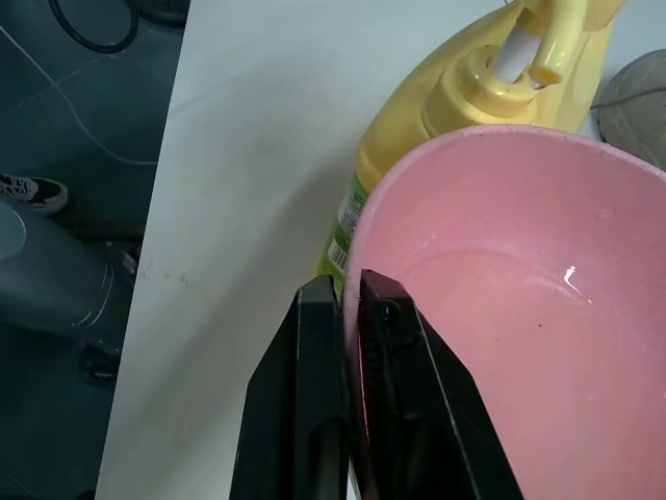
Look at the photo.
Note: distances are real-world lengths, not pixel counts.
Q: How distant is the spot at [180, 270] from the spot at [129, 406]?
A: 8.4 centimetres
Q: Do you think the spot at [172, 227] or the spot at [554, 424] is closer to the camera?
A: the spot at [554, 424]
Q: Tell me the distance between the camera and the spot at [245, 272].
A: 26.9 centimetres
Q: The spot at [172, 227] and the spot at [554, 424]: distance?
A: 23.7 centimetres
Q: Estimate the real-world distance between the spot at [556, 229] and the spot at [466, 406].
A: 10.5 centimetres
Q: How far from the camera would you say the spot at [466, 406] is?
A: 6.2 centimetres
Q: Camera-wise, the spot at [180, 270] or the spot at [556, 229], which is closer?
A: the spot at [556, 229]
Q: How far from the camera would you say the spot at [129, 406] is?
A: 22.2 centimetres
